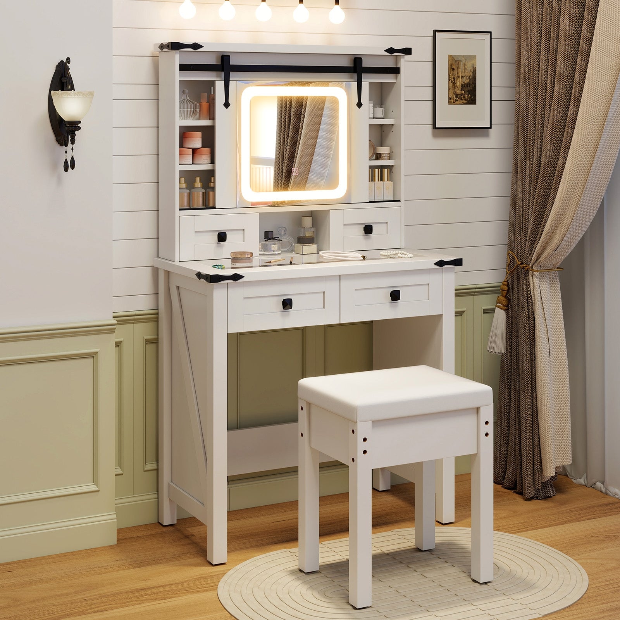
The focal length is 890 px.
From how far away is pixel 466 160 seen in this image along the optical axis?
3.58 meters

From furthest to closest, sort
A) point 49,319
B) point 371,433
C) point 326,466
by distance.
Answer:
point 326,466 → point 49,319 → point 371,433

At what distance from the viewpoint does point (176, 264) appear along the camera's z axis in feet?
9.70

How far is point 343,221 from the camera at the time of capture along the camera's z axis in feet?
10.6

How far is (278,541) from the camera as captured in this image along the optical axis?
3051mm

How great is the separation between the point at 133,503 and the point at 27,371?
2.17 ft

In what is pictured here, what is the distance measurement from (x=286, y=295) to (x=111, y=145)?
0.76 meters

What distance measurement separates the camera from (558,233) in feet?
10.8

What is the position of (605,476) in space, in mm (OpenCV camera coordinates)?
(1148, 645, 3453)

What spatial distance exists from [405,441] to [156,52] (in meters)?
1.56

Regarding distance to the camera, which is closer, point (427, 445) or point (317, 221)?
point (427, 445)

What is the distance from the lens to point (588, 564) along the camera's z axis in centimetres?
282

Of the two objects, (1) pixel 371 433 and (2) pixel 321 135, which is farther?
(2) pixel 321 135

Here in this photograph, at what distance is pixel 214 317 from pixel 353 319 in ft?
1.64

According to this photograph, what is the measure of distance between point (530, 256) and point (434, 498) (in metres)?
1.05

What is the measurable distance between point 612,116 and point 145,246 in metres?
1.68

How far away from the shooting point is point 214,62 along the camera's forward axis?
2998 mm

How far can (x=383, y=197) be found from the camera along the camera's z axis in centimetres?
332

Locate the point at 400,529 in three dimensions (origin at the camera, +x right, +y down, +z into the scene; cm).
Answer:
(32, 77, 313)

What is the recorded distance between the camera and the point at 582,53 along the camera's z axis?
3131mm

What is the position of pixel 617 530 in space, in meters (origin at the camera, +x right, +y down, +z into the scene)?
(1.07, 0.77, 3.09)

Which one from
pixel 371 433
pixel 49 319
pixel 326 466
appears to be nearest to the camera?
pixel 371 433

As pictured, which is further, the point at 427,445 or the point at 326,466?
the point at 326,466
